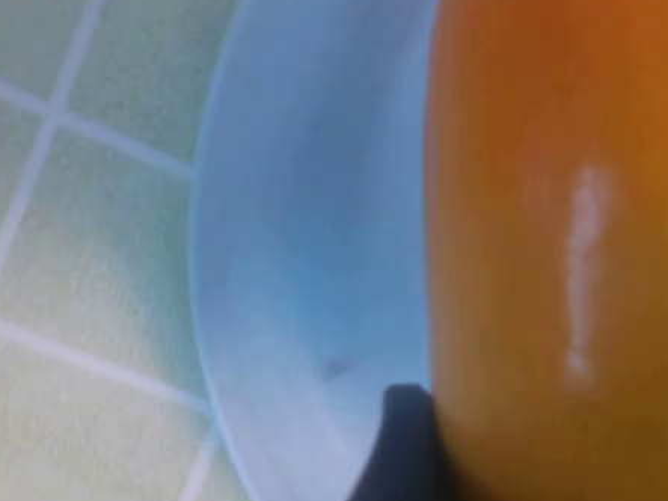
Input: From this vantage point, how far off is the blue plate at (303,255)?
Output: I'd say 178 mm.
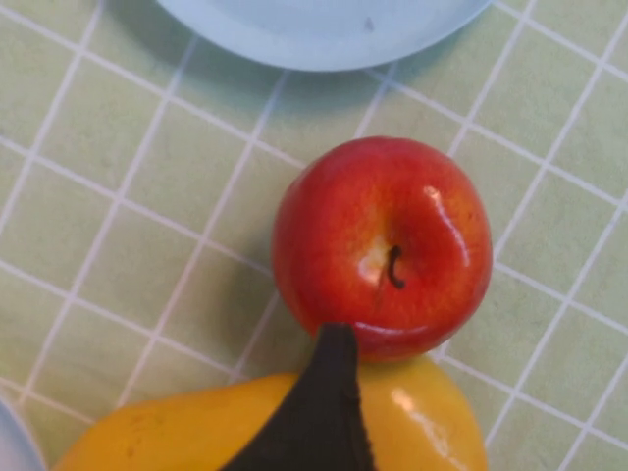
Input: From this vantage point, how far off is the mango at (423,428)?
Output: I'd say 222 mm.
